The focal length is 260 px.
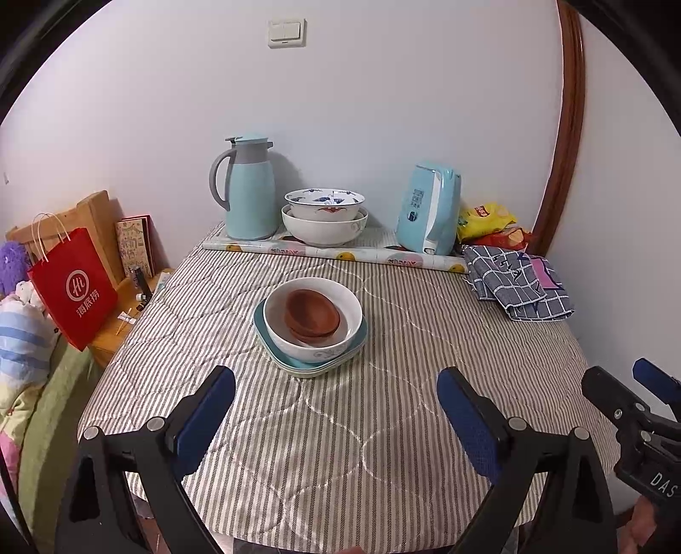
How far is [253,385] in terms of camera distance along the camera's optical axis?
312 millimetres

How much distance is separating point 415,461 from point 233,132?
76.6 centimetres

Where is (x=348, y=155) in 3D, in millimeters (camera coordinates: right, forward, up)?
(29, 589, 352)

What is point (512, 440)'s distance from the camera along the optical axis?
2.39 inches

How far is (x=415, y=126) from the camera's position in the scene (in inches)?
20.79

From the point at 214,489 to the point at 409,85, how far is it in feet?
2.69

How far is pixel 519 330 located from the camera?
416 mm

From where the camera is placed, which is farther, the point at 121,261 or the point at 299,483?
the point at 121,261

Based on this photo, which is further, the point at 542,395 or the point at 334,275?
the point at 334,275

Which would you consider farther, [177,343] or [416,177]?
[416,177]

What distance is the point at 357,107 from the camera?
0.51 m

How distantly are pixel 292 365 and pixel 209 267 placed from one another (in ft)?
1.09

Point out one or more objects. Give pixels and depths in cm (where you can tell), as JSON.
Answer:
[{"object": "red paper bag", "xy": [72, 288]}, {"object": "folded checked cloth", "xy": [517, 284], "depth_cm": 47.2}, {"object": "teal thermos jug", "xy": [249, 188], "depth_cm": 52.0}, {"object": "white bowl", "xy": [301, 347]}, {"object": "light blue kettle", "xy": [430, 209], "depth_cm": 51.4}]

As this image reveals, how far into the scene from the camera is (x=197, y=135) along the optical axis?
1.762 ft

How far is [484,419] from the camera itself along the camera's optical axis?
0.237 ft

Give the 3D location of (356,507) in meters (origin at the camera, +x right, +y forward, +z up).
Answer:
(0.021, 0.205, -0.217)

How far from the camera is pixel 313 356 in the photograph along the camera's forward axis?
0.29m

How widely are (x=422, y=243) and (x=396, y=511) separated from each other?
0.51 m
